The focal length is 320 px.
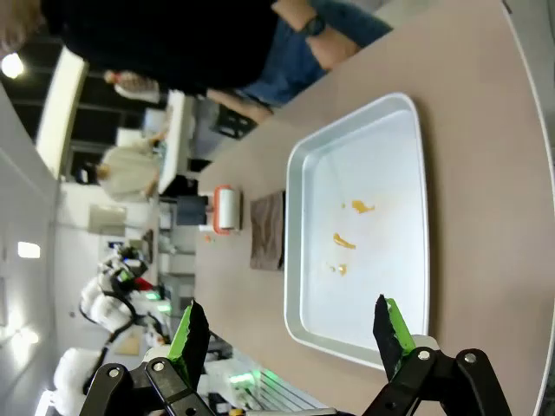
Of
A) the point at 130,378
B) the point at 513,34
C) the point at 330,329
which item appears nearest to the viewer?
the point at 130,378

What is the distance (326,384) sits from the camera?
0.47 meters

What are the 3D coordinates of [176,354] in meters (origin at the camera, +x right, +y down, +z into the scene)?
(-0.033, 0.048, 0.101)

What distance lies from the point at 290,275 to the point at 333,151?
233 millimetres

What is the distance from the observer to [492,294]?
26.7cm

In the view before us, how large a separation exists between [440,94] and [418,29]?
125mm

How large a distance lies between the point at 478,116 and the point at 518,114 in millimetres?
53

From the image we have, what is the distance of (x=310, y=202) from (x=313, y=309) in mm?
193

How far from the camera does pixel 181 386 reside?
8.3 centimetres

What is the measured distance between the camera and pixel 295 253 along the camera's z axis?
566mm

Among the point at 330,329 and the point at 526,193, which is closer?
the point at 526,193

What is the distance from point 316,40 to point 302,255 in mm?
449

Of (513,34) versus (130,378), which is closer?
(130,378)

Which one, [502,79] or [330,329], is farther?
[330,329]

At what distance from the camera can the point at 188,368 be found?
0.10 meters

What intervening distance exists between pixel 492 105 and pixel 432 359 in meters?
0.32

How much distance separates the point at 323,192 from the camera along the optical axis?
1.801ft

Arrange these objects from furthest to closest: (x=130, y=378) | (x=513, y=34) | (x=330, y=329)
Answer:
(x=330, y=329) > (x=513, y=34) > (x=130, y=378)

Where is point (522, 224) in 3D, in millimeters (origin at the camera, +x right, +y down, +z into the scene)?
(247, 6, 241)

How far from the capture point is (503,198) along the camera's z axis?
10.26 inches

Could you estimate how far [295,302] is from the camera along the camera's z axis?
55.4 centimetres

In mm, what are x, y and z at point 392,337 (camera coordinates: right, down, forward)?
(46, 45, 107)

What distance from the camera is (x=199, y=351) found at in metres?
0.12
